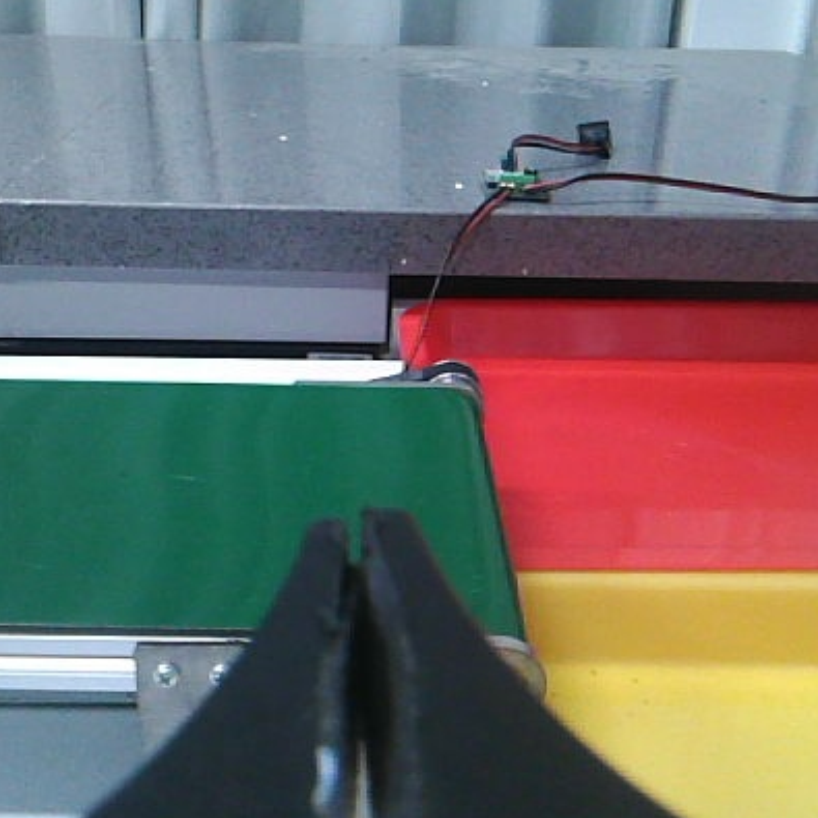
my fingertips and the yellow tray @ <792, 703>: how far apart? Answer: 11.8 in
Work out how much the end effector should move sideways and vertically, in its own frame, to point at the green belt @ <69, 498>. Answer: left 3.9 in, down 4.2 in
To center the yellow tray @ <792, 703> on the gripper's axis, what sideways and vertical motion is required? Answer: right 5.8 in, down 7.0 in
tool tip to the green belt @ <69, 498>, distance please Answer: 9.8 in
